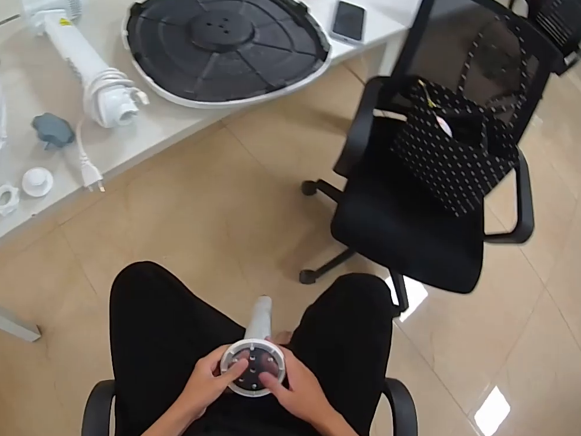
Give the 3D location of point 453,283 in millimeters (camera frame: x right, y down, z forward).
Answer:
(468, 182, 938)

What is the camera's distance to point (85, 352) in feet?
3.380

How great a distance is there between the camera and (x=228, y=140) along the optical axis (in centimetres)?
141.0

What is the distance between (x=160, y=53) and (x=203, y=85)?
13.2 centimetres

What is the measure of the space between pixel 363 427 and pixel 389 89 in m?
0.875

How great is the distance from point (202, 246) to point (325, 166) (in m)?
0.599

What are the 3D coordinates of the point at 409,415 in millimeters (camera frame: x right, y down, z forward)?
(234, 357, 569)

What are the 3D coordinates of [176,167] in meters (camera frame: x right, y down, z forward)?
(-0.433, -0.194, 1.317)

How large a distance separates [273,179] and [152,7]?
857 millimetres

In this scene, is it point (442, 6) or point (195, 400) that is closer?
point (195, 400)

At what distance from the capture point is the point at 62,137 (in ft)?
1.547

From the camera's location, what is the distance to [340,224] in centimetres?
95.4

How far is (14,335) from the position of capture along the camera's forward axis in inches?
38.70

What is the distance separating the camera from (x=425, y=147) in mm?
909

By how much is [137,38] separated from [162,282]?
48.5cm

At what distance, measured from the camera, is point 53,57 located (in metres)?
0.580

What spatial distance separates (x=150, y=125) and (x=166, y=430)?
1.595 feet

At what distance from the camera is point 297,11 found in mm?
710

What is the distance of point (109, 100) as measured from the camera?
0.488 meters
